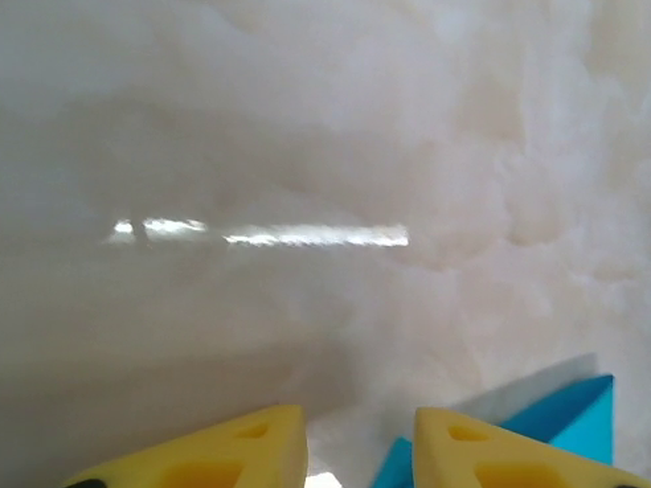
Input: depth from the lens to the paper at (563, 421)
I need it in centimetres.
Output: about 12 centimetres
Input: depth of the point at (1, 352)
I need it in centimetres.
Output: about 7 centimetres
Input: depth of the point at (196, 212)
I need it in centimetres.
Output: about 8 centimetres
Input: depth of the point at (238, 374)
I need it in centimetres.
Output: about 9 centimetres
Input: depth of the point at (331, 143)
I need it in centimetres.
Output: about 9 centimetres
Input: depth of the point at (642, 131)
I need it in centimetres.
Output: about 14 centimetres
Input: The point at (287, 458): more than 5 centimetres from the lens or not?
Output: yes
